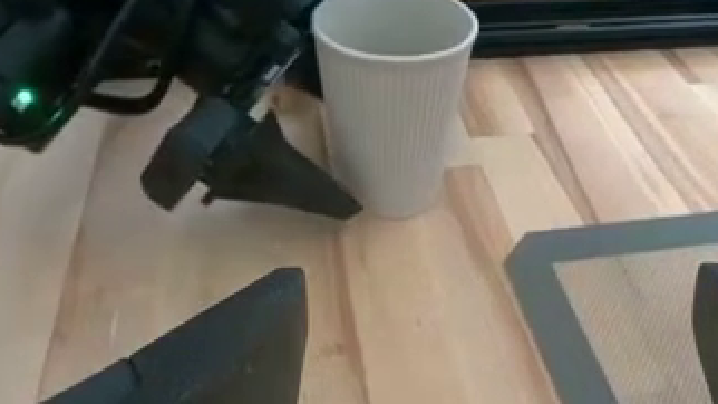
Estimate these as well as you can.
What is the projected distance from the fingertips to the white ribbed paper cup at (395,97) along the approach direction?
Something like 9.8 in.

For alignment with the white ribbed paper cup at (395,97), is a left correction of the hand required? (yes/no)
Yes.

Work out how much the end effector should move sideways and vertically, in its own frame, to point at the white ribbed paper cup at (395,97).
You'd move 1.2 in left and 1.4 in down.

